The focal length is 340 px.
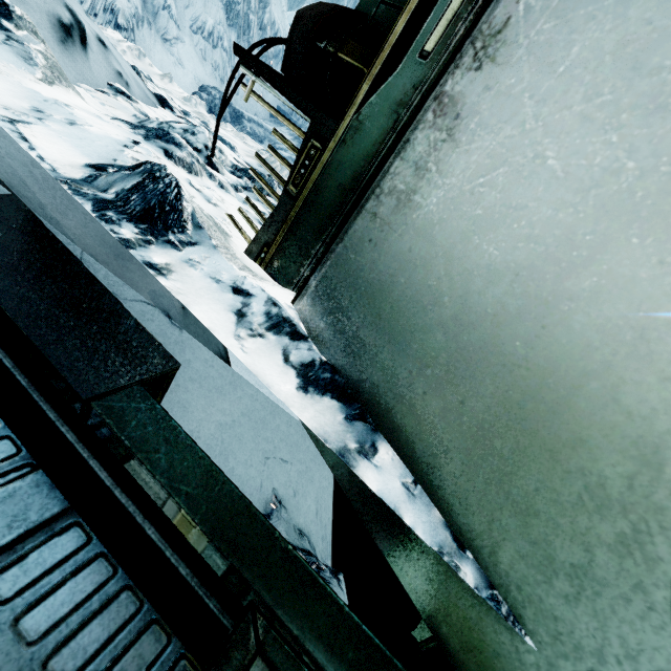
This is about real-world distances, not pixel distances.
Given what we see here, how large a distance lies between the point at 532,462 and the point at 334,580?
1.67 meters

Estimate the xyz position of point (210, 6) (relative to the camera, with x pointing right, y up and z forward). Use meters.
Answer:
(-6.85, 17.97, 18.34)

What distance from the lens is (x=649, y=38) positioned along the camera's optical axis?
0.65 m

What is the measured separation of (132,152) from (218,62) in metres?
23.4

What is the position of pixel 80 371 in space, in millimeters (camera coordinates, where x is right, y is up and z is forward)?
(-671, -95, 881)

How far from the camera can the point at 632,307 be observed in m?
0.66

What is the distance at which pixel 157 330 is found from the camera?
5.50ft

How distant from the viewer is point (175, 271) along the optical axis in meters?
1.05

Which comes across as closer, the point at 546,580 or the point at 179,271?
the point at 546,580

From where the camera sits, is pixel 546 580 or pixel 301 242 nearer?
pixel 546 580

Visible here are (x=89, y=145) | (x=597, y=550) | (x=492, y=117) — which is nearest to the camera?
(x=597, y=550)

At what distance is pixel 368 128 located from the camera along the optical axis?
117 centimetres

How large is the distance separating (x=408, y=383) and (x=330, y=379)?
257 mm

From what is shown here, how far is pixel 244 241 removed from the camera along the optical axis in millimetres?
1835

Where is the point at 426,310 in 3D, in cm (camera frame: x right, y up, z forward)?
(25, 7, 92)

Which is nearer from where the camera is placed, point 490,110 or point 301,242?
point 490,110

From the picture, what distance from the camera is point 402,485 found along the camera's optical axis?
0.89 metres

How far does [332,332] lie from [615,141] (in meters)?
0.83

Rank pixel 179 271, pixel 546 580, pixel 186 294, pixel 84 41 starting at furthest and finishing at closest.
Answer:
pixel 84 41 → pixel 179 271 → pixel 186 294 → pixel 546 580

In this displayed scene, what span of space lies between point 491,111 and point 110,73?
12.8ft

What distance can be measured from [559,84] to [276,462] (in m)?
2.22

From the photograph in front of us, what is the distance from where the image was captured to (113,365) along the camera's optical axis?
95 cm

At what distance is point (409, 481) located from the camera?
3.01ft
